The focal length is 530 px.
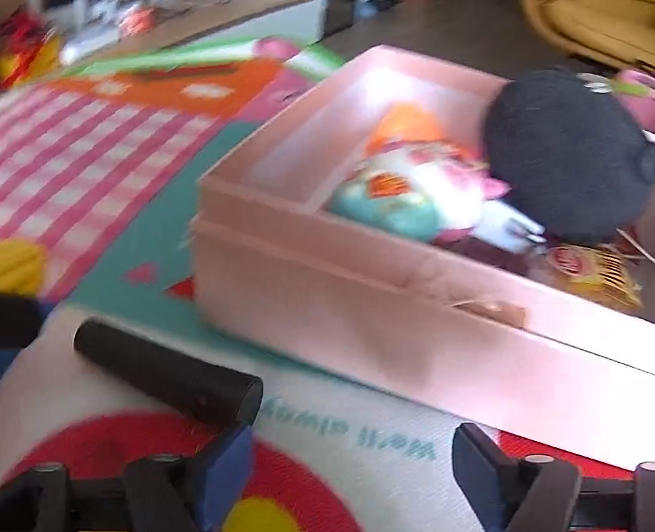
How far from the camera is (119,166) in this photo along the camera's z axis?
302 mm

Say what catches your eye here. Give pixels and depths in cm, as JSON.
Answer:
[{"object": "pink box", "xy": [414, 318], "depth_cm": 16.6}]

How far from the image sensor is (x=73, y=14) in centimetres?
127.0

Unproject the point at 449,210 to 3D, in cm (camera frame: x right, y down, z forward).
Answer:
(4.2, -2.0, 17.9)

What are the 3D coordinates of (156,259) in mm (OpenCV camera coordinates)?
(-79, -4, 239)

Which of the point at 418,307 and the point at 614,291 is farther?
the point at 614,291

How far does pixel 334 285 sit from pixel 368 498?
0.229 ft

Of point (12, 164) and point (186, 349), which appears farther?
point (12, 164)

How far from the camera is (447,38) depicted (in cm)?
249.9

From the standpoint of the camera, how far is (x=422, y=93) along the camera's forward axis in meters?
0.310

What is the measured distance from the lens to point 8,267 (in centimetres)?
16.3

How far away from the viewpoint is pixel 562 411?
16.4cm

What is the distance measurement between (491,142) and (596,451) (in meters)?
0.141

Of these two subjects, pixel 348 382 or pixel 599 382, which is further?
pixel 348 382

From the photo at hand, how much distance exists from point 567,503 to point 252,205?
0.418ft

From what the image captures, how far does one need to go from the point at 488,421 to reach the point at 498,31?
3.096 metres

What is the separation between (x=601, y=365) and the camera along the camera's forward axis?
0.482ft

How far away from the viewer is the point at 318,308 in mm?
180
